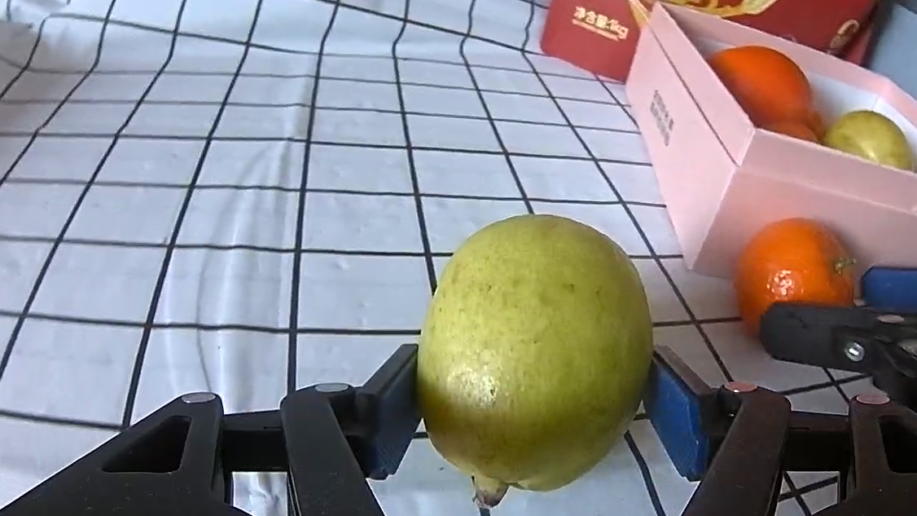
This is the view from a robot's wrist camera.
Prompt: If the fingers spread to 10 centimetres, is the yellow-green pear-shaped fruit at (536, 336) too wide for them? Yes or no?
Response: No.

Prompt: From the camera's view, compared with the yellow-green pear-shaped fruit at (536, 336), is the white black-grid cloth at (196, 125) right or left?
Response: Left.

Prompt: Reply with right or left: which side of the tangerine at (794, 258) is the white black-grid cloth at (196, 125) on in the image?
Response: Left.

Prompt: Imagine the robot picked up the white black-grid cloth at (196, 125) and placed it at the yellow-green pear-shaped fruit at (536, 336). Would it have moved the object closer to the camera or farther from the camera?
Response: Closer.

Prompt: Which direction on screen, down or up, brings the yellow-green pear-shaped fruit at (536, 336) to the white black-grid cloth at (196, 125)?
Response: Up.

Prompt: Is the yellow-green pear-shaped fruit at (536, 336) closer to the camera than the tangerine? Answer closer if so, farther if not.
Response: Closer.

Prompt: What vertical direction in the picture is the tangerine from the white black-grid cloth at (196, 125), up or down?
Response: Down.

